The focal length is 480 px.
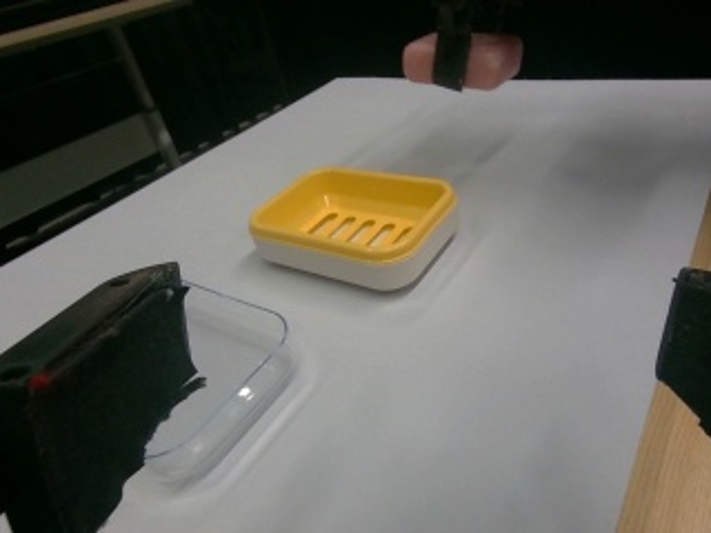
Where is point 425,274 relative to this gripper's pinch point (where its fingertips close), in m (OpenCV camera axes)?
(0.031, -0.002, 0.198)

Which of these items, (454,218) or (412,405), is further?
(454,218)

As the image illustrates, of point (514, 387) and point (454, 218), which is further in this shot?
point (454, 218)

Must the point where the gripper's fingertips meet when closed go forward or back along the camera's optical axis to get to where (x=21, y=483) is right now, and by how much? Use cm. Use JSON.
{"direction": "back", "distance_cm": 5.5}

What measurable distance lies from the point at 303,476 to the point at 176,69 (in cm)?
208.2

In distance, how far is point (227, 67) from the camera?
2072mm

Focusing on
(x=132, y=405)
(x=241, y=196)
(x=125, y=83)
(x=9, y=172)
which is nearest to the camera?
(x=132, y=405)

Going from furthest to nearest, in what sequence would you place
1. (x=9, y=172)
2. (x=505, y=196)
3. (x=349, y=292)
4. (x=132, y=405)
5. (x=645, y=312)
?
1. (x=9, y=172)
2. (x=505, y=196)
3. (x=349, y=292)
4. (x=645, y=312)
5. (x=132, y=405)

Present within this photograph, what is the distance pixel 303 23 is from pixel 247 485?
4.401 ft

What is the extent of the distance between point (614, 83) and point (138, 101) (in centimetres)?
162.4

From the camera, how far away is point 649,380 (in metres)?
0.22

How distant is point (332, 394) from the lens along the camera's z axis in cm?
24.8

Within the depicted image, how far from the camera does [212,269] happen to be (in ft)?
1.21

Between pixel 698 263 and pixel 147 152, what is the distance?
1858 millimetres

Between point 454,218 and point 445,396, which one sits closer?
point 445,396

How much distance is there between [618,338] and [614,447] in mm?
64

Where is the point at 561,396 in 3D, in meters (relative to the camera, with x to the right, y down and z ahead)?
(0.095, 0.060, 0.219)

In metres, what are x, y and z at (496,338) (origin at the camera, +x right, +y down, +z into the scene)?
(0.076, 0.039, 0.255)

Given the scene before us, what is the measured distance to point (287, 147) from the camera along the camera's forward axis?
1.775ft

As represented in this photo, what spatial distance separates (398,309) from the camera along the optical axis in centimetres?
28.9

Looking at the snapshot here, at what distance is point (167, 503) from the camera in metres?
0.22

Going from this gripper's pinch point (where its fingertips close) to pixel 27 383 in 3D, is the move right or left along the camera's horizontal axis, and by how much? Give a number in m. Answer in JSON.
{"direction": "left", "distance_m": 0.052}

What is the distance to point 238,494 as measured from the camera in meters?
0.21

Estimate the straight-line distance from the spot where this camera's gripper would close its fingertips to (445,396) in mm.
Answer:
135

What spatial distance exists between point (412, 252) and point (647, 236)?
154 mm

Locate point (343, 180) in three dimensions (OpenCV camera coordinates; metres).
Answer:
(-0.009, -0.066, 0.376)

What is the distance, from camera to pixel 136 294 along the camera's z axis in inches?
3.11
